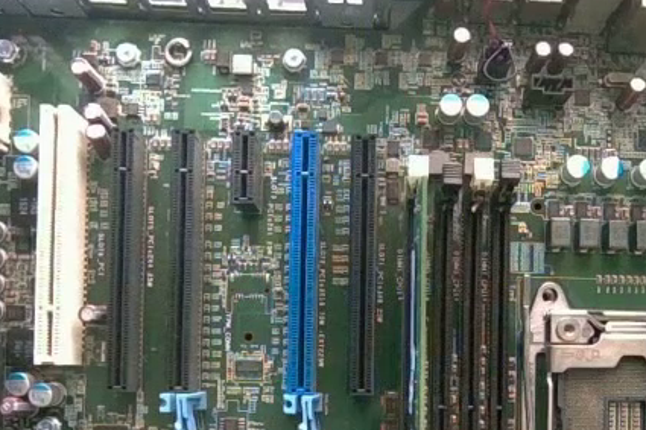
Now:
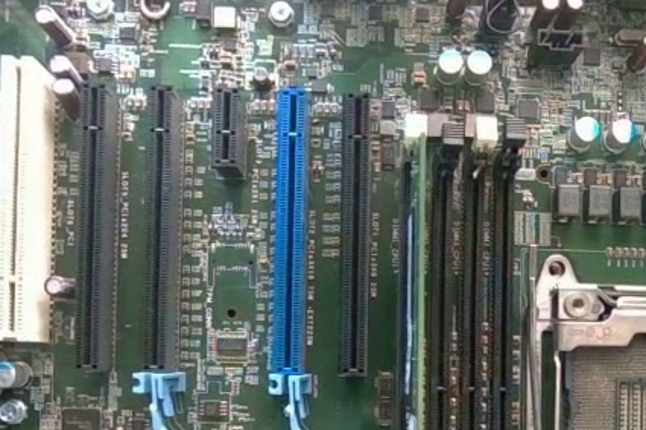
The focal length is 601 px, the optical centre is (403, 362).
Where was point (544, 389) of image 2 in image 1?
[538, 407]
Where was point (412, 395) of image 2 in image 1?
[415, 415]
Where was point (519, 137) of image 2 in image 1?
[513, 176]
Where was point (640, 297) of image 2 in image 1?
[627, 321]
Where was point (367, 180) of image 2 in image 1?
[373, 214]
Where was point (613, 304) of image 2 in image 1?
[602, 328]
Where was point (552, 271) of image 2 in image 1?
[545, 297]
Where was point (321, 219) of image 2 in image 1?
[331, 250]
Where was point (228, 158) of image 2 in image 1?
[246, 196]
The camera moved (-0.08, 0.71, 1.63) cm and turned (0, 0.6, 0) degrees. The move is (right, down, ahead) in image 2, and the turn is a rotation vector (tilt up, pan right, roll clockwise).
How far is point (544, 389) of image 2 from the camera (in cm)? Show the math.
Same point in image 1: (538, 407)
Lens distortion: small
With the camera's turn undone = (538, 407) rotated by (0, -0.6, 0) degrees = (531, 407)
Parallax in y = 407 − 389 = 18 px
Pixels from centre = 407 − 362 = 45 px
Depth = (focal length × move down − pixels from centre × move ahead) ÷ parallax = (601 × 0.71 − 45 × 1.63) ÷ 18 = (426.71 − 73.35) ÷ 18 = 353.36 ÷ 18 = 19.6 cm
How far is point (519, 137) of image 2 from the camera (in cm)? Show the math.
Same point in image 1: (513, 176)
Lens distortion: small
With the camera's turn undone = (513, 176) rotated by (0, -0.6, 0) degrees = (507, 176)
Parallax in y = 176 − 137 = 39 px
Pixels from centre = 176 − 362 = -186 px
Depth = (focal length × move down − pixels from centre × move ahead) ÷ parallax = (601 × 0.71 − (-186) × 1.63) ÷ 39 = (426.71 − (-303.18)) ÷ 39 = 729.89 ÷ 39 = 18.7 cm
